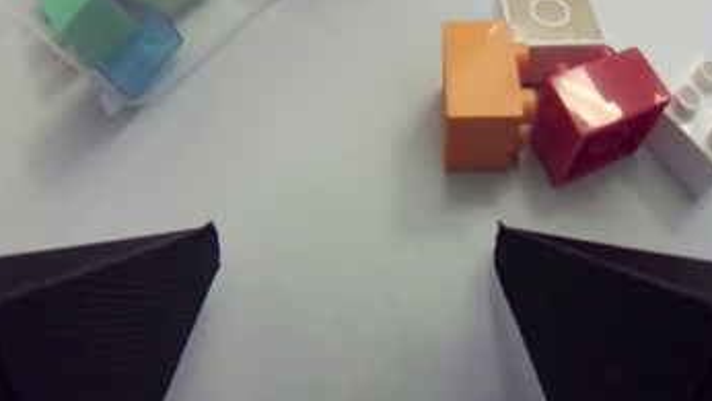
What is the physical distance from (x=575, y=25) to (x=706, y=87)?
4.7cm

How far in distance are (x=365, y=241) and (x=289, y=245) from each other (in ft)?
0.073

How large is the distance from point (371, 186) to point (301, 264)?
0.031 metres

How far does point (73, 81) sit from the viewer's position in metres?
0.179

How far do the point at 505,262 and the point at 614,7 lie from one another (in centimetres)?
11.6

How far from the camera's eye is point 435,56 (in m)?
0.153

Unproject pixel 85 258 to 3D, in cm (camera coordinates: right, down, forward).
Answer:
(-4.2, 1.1, 6.5)

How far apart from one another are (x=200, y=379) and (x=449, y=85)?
10.7cm

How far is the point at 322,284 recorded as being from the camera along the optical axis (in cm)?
13.0

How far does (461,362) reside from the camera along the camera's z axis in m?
0.116

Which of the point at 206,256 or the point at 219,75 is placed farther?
the point at 219,75

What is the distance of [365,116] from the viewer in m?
0.148

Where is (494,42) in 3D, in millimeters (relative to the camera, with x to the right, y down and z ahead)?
(37, -41, 114)

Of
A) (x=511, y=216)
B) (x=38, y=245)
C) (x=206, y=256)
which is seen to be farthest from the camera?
(x=38, y=245)

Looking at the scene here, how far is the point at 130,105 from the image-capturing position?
16.7cm

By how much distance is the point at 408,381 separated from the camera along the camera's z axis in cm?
11.7

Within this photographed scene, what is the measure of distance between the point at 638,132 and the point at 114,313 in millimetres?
132

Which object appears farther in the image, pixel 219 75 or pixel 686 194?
pixel 219 75

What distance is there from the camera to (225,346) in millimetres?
127

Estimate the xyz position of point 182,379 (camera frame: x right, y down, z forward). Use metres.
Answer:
(-0.050, 0.055, 0.125)

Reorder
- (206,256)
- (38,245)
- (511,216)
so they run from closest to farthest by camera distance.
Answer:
(206,256), (511,216), (38,245)

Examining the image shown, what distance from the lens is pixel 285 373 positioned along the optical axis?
4.81 inches

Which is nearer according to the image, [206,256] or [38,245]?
[206,256]
